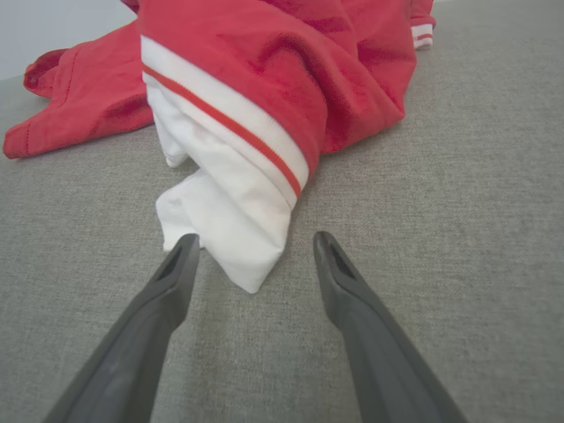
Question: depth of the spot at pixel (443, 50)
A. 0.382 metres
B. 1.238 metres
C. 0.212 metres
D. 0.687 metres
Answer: C

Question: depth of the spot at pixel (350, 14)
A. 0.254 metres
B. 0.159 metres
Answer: B

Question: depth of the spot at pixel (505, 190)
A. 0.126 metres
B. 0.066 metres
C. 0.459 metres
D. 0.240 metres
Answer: A

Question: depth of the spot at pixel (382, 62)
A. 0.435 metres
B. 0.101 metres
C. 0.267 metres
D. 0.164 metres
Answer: D

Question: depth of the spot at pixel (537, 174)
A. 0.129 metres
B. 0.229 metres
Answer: A

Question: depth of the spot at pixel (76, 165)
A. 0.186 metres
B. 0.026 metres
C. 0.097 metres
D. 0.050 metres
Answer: A

